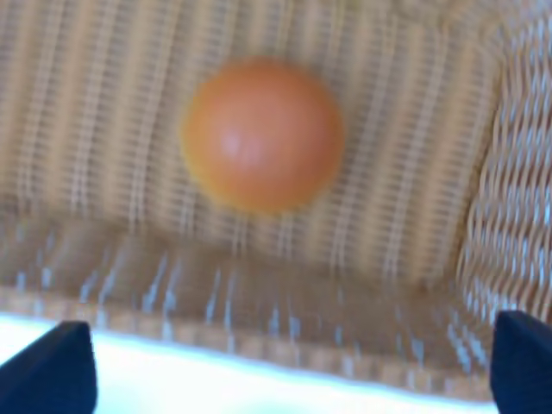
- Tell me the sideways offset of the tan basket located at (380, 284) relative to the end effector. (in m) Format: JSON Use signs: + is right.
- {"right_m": 0.045}
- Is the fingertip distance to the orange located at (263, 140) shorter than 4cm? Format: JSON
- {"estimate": false}
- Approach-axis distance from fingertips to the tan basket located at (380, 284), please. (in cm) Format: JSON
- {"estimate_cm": 11.1}
